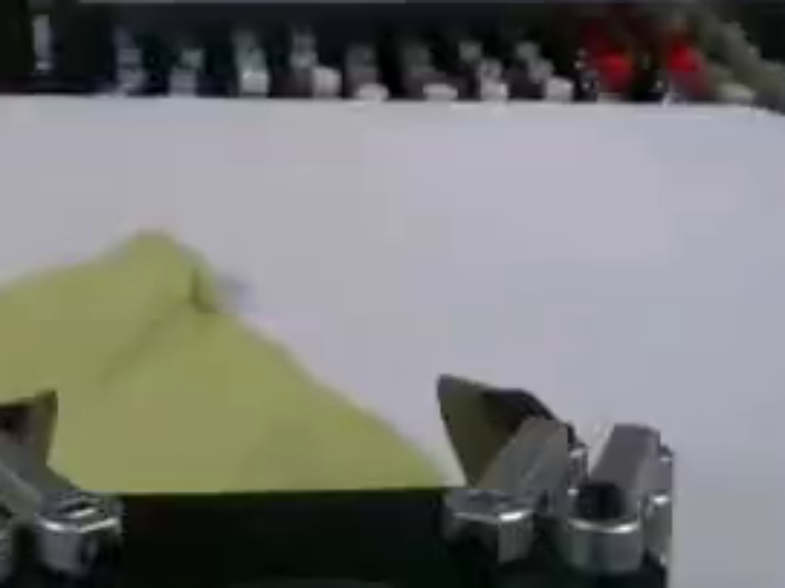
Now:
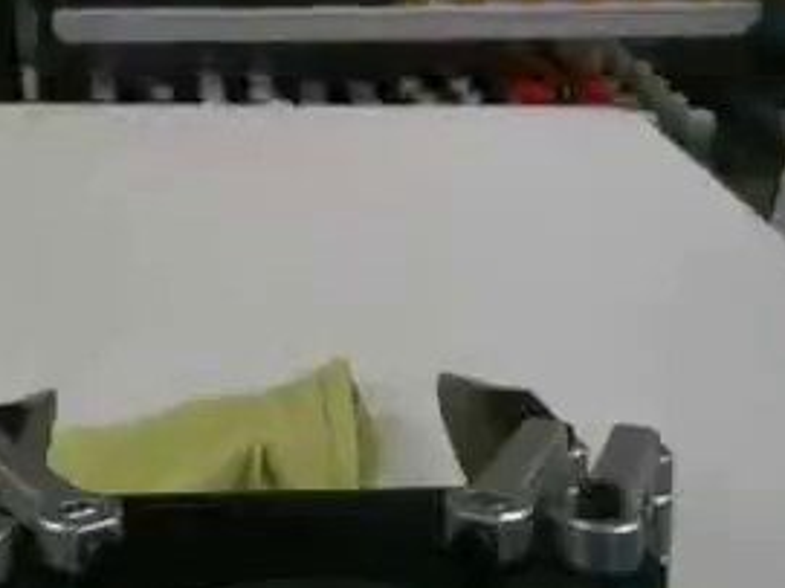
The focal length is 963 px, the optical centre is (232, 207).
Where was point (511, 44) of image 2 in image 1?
[588, 6]
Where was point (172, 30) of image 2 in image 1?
out of view
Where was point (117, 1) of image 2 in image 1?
out of view
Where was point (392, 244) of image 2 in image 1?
[497, 310]
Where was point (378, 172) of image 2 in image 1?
[467, 195]
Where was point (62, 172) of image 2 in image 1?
[63, 192]
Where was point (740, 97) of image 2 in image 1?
out of view
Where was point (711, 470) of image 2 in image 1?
out of view
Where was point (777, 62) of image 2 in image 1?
out of view
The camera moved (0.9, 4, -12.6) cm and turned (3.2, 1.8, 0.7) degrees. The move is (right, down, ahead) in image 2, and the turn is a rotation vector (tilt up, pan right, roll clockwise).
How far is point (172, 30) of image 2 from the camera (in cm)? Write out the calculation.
Same point in image 1: out of view, so can't triangulate
Depth by eye ≈ 115.4 cm
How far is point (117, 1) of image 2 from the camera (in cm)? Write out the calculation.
Same point in image 1: out of view, so can't triangulate
Depth by eye ≈ 115.1 cm
